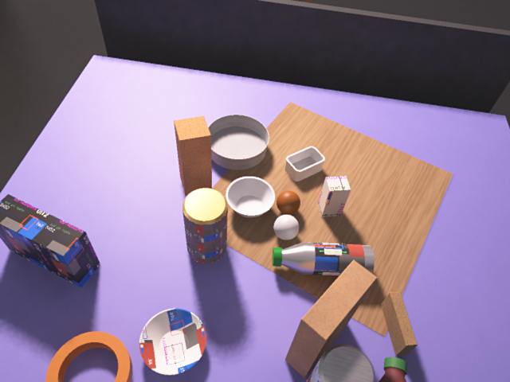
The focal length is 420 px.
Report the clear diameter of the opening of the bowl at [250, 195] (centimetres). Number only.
8.0

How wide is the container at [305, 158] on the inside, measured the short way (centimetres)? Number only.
3.9

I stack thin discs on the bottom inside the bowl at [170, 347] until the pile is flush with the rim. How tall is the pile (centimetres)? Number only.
2.0

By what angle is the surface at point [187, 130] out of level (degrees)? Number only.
0

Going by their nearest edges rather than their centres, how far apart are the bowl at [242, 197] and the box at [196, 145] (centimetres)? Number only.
3.4

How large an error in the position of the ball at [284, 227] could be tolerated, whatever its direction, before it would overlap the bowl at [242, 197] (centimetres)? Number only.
2.2

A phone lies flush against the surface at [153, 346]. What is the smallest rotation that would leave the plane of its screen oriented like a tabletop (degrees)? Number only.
39

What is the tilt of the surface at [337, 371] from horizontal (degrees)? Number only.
0

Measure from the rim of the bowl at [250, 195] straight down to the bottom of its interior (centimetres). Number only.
3.1

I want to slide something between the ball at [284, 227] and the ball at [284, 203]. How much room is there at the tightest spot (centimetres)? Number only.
1.1

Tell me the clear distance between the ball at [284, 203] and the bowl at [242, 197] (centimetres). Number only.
0.7

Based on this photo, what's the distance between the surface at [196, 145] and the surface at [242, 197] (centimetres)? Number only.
14.7

